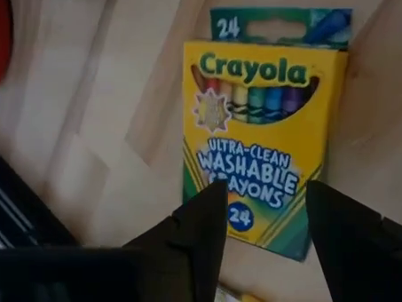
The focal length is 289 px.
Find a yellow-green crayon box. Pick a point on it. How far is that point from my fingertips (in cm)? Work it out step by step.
Where the fingertips would meet: at (270, 195), depth ≈ 11.0 cm
Yellow-green crayon box: at (259, 132), depth ≈ 12.9 cm
Forward = object depth − fingertip depth = 12.9 − 11.0 = 1.9 cm
Right of the fingertips ≈ -0.3 cm
Down from the fingertips ≈ -2.5 cm
Total distance = √(forward² + right² + down²) = √(1.9² + (-0.3)² + (-2.5)²) = 3.2 cm
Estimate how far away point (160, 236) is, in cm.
6.2
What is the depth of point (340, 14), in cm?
12.5
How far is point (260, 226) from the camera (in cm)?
14.1
